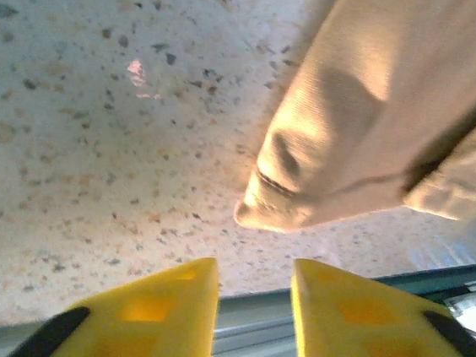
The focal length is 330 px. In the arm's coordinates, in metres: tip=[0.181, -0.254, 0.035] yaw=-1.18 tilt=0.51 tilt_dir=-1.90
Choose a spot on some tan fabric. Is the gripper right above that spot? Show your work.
Tan fabric: at (413, 57)
Going straight down, the gripper lands at: (223, 202)
Error right in the picture ≈ 0.057 m
Error up in the picture ≈ 0.044 m
Picture right, in the arm's axes = (cos(yaw), sin(yaw)) = (cos(-1.18), sin(-1.18)) = (0.381, -0.925)
Picture up, in the arm's axes = (-sin(yaw), cos(yaw)) = (0.925, 0.381)
Move = error right * picture right + error up * picture up = 0.057 * (0.381, -0.925) + 0.044 * (0.925, 0.381) = (0.062, -0.036) m
New position = tip + move = (0.181, -0.254) + (0.062, -0.036) = (0.243, -0.290) m
Length of the move = sqrt(0.062^2 + (-0.036)^2) = 0.072 m
Lined up (within 0.02 m)? 0.072 >= 0.02, so no
